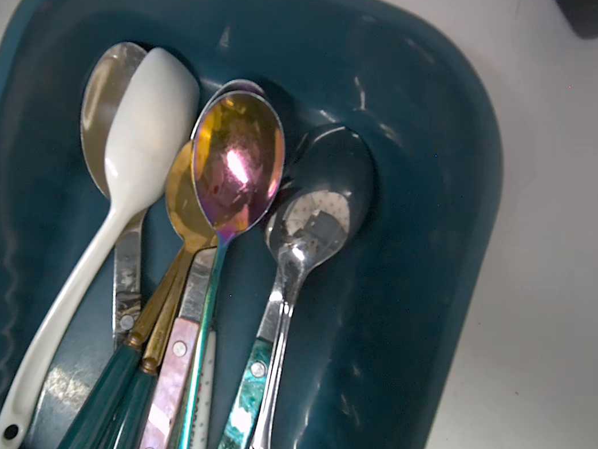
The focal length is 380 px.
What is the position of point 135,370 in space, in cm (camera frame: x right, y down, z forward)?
(-7.3, 6.1, 15.6)

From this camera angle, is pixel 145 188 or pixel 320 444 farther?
pixel 320 444

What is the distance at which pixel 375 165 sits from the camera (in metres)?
0.187

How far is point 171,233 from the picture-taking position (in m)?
0.175

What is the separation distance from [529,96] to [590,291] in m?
0.093

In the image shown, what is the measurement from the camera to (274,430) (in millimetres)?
180

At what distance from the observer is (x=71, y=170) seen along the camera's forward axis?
0.156 m

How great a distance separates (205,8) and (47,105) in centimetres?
6.7

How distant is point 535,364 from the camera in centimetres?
21.6

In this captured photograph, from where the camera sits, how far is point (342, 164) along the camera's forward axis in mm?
180

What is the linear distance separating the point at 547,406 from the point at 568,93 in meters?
0.142

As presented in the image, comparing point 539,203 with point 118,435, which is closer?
point 118,435

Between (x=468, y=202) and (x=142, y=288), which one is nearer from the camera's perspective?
(x=468, y=202)

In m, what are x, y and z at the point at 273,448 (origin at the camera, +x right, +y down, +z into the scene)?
(-0.013, 0.100, 0.180)

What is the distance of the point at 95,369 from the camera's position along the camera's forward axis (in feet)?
0.530

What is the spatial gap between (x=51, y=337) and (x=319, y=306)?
0.418 feet

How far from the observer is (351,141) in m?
0.183
